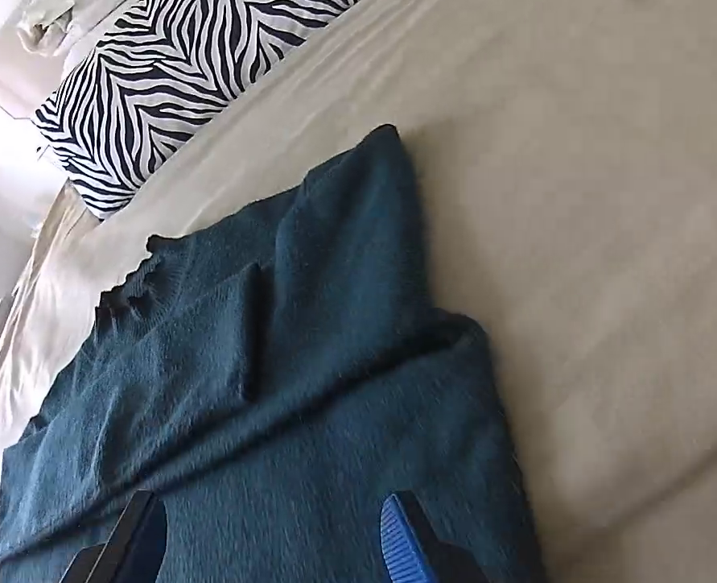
- If I'm looking through this camera, how far away is the sweater seen at (286, 461)?
- Roughly 19.4 cm
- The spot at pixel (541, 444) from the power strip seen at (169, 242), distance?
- Not in this picture
- Estimate the camera's range to the spot at pixel (361, 386).
- Roughly 19.1 cm
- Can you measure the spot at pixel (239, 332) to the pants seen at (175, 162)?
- Pants not visible
